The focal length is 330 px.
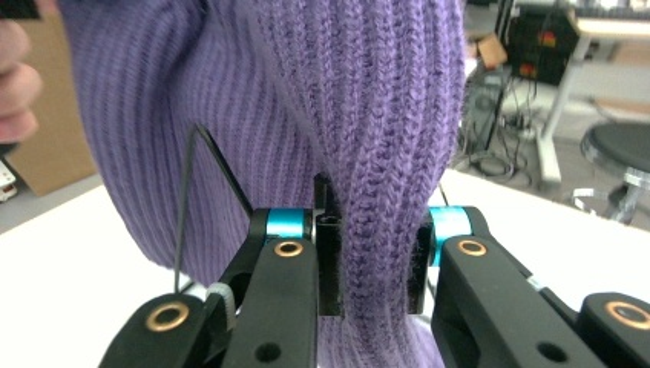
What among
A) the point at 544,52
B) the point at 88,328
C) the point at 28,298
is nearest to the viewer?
the point at 88,328

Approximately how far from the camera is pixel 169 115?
0.507 ft

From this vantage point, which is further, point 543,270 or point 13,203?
point 13,203

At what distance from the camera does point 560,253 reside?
0.295 metres

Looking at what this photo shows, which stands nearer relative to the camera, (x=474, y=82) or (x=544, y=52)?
(x=474, y=82)

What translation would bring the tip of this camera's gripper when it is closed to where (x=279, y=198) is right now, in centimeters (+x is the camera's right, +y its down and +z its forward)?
(-2.6, -0.1, 1.3)

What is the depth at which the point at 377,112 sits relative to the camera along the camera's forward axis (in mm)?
80

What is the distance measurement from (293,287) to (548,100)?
8.608ft

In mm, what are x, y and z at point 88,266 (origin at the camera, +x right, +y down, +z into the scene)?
(-229, 80, 319)

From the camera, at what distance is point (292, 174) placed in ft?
0.382

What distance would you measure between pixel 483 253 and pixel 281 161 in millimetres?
70

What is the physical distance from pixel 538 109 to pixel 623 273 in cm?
208.6

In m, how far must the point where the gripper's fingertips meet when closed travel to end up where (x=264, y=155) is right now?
0.035

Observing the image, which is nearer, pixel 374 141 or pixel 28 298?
pixel 374 141

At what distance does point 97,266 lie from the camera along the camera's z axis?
0.318m

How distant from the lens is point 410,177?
8.3cm

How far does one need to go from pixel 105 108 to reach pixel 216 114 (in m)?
0.048

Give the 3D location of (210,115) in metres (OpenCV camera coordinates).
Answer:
(-0.049, -0.029, 0.141)

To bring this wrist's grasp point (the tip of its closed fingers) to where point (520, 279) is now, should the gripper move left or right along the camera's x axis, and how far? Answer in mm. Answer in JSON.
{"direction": "right", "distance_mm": 27}

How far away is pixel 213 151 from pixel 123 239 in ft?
0.890

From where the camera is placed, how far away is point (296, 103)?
0.089m

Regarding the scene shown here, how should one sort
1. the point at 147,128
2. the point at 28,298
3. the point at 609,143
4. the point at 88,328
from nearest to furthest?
the point at 147,128
the point at 88,328
the point at 28,298
the point at 609,143

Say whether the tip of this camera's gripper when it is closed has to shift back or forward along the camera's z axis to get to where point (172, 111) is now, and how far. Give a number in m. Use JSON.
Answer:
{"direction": "forward", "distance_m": 0.041}

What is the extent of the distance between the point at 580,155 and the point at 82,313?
2.002 meters

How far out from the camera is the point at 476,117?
1.544 metres

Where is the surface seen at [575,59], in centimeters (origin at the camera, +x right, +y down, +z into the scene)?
(104.3, -51.8, 137.8)

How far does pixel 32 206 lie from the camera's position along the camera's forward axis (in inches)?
59.82
